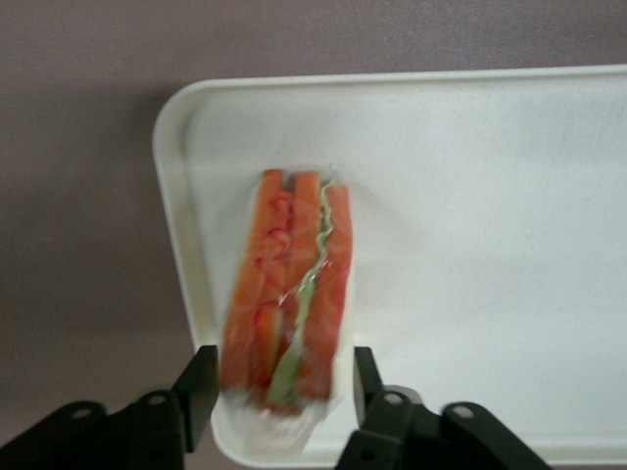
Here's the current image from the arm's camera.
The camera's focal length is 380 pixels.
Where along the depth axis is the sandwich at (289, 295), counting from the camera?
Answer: The camera is separated from the sandwich at (289, 295) by 15.2 cm.
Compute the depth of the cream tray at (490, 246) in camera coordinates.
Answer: The cream tray at (490, 246) has a depth from the camera of 21.7 cm.
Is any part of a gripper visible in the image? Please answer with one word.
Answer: Yes
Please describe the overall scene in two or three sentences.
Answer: A pale, shallow tray with rounded corners rests on a dull brownish-grey surface. An orange, sandwich-like food item in clear wrapping, with red and green streaks along it, lies towards the left side of the tray. Two black gripper fingers are visible at the bottom of the image, on either side of the lower end of the item.
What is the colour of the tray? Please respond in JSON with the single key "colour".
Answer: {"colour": "off-white"}
